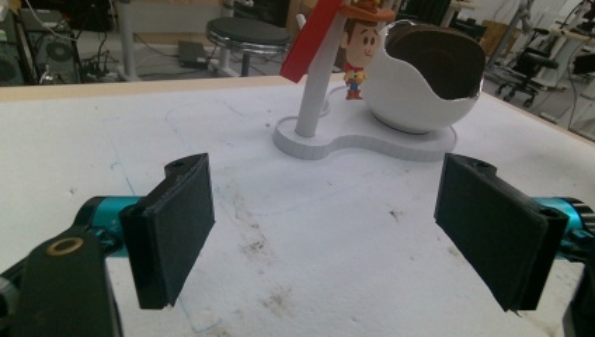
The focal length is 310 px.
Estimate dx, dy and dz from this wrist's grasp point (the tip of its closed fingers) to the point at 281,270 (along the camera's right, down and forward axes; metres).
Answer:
(-0.019, 0.054, 0.071)

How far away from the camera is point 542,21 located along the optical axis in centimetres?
370.0

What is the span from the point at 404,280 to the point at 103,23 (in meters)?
2.531

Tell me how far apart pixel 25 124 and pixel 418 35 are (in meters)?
0.369

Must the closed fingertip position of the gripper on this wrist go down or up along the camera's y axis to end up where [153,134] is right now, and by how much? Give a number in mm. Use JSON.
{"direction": "up", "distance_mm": 38}

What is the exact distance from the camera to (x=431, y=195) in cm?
28.5

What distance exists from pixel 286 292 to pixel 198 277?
0.050 m

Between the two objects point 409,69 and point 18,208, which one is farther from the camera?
point 409,69

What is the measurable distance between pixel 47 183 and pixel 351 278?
0.682 ft

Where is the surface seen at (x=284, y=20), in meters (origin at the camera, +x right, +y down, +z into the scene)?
(-0.122, -1.329, 2.724)

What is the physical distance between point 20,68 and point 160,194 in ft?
5.026

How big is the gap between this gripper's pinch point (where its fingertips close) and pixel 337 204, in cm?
13.5

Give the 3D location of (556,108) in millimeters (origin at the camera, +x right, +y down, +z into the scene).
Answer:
(2593, -598, 3027)

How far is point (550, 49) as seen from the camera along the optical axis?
3.175 metres

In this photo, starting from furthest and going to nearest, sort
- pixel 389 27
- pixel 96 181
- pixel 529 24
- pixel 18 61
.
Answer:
pixel 529 24 → pixel 18 61 → pixel 389 27 → pixel 96 181

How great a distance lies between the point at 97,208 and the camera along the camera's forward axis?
0.250 feet

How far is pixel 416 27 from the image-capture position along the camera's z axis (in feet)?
1.060

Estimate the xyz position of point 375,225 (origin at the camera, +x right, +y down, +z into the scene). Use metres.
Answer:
(0.060, 0.044, 0.235)

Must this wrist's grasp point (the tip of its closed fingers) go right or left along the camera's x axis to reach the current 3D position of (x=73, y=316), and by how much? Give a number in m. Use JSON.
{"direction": "left", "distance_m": 0.043}

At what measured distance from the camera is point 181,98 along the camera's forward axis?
33.1cm

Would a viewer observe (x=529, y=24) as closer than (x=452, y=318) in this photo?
No

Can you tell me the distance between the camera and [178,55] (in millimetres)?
2085

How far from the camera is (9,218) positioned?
0.566 ft

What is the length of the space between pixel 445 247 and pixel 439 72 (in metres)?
0.200

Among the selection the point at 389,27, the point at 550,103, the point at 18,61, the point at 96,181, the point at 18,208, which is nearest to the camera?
the point at 18,208

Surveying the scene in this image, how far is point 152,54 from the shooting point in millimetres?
2097

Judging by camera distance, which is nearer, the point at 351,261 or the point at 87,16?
the point at 351,261
